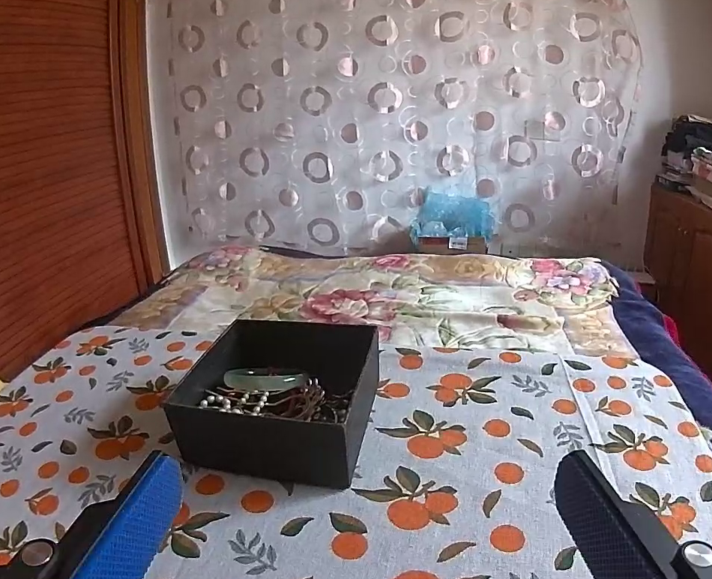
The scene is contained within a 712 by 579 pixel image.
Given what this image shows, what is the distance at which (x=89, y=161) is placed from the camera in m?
1.123

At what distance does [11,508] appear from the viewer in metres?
0.248

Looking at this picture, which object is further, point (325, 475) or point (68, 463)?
point (68, 463)

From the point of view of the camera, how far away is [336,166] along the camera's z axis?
83.76 inches

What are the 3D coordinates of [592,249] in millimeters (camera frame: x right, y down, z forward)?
(1129, -210, 2010)

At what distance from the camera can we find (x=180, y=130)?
2164mm

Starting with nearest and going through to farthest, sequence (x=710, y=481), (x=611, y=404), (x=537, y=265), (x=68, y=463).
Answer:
(x=710, y=481)
(x=68, y=463)
(x=611, y=404)
(x=537, y=265)

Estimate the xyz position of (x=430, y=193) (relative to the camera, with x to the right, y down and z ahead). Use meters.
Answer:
(0.347, -0.451, 2.123)

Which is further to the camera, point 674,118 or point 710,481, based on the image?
point 674,118

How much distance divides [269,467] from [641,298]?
1279mm

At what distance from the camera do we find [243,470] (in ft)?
0.962

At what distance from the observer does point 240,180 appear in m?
2.224

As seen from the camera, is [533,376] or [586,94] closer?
[533,376]

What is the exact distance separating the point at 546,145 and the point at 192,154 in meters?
1.721

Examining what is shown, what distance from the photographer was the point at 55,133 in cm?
97.1

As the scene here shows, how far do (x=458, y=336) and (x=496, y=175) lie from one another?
1242 millimetres

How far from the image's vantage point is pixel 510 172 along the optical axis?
2.006 metres

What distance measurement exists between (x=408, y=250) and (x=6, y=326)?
1749 millimetres

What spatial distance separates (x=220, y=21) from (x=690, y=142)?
2.223 meters

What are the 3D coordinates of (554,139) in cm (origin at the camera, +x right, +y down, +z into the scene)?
(88.9, -69.4, 188.7)

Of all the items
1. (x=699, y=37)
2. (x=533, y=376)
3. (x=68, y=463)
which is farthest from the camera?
(x=699, y=37)

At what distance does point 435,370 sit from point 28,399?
1.363 ft

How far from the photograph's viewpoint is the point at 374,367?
0.360 metres
